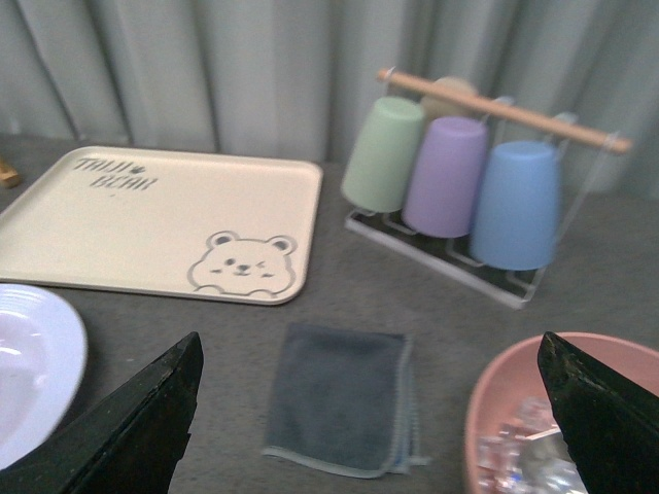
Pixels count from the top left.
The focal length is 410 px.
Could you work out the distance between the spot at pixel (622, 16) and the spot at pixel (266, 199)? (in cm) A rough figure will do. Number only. 48
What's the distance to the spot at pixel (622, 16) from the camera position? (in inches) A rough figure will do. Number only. 19
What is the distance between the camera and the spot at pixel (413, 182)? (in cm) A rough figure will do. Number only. 44
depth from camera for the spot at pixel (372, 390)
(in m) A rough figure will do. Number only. 0.33
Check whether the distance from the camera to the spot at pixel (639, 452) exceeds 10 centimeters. no
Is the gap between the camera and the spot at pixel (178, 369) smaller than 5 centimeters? no
